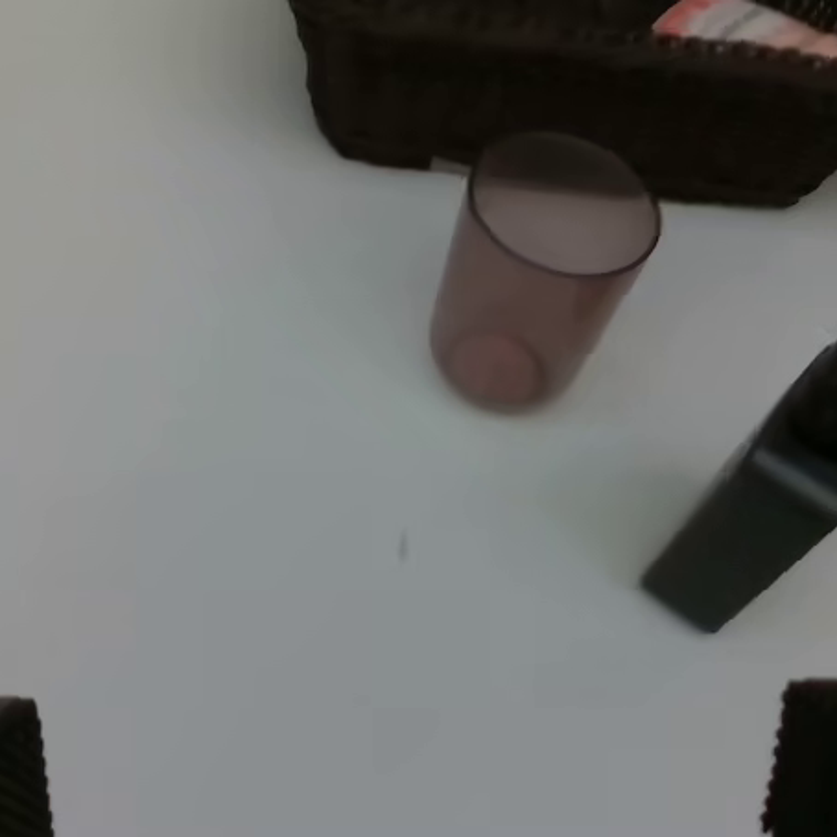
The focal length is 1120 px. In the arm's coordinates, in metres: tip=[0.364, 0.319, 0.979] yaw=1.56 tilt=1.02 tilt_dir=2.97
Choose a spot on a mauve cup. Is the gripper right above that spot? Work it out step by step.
Mauve cup: at (559, 222)
Going straight down, the gripper lands: below the picture
Error right in the picture ≈ 0.096 m
Error up in the picture ≈ 0.235 m
Picture right, in the arm's axes = (cos(yaw), sin(yaw)) = (cos(1.56), sin(1.56)) = (0.011, 1.000)
Picture up, in the arm's axes = (-sin(yaw), cos(yaw)) = (-1.000, 0.011)
Move = error right * picture right + error up * picture up = 0.096 * (0.011, 1.000) + 0.235 * (-1.000, 0.011) = (-0.234, 0.099) m
Goal = tip + move = (0.364, 0.319) + (-0.234, 0.099) = (0.130, 0.418) m
Distance to move = sqrt((-0.234)^2 + 0.099^2) = 0.254 m
Lined up (within 0.02 m)? 0.254 >= 0.02, so no
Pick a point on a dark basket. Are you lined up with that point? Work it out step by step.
Dark basket: at (415, 82)
Going straight down, the gripper lands: below the picture
Error right in the picture ≈ 0.056 m
Error up in the picture ≈ 0.332 m
Picture right, in the arm's axes = (cos(yaw), sin(yaw)) = (cos(1.56), sin(1.56)) = (0.011, 1.000)
Picture up, in the arm's axes = (-sin(yaw), cos(yaw)) = (-1.000, 0.011)
Move = error right * picture right + error up * picture up = 0.056 * (0.011, 1.000) + 0.332 * (-1.000, 0.011) = (-0.331, 0.060) m
Goal = tip + move = (0.364, 0.319) + (-0.331, 0.060) = (0.033, 0.379) m
Distance to move = sqrt((-0.331)^2 + 0.060^2) = 0.336 m
Lined up (within 0.02 m)? 0.336 >= 0.02, so no
